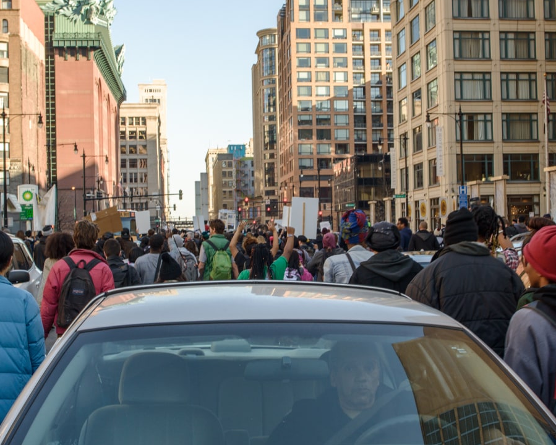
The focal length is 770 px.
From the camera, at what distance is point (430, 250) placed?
16246 mm

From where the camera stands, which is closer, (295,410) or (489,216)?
(295,410)

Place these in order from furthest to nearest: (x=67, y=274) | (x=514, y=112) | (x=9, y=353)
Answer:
(x=514, y=112) → (x=67, y=274) → (x=9, y=353)

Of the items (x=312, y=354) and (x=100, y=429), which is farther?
(x=312, y=354)

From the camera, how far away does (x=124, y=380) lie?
2.76 meters

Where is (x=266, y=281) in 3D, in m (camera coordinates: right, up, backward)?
(-0.06, -0.28, -3.68)

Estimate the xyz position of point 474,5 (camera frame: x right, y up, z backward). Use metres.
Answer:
(14.88, 16.41, -58.60)

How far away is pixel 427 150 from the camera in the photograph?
6222 cm

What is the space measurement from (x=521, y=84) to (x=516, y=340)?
60494 millimetres

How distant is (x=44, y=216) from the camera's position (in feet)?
98.4

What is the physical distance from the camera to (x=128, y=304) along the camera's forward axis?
303 cm

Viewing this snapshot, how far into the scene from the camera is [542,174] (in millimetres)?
57810

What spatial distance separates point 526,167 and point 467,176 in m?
5.20

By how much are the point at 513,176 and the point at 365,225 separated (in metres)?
53.9

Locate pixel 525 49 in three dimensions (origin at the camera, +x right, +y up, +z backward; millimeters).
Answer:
(19464, 13561, -60615)

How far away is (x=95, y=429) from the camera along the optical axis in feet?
8.27

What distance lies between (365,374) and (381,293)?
826 mm

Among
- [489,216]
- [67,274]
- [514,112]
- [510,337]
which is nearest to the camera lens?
[510,337]

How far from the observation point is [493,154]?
59.4 metres

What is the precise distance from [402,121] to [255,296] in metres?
69.6

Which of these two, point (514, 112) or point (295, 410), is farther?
point (514, 112)

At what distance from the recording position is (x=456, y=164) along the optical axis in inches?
2257

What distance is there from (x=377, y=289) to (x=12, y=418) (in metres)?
1.93
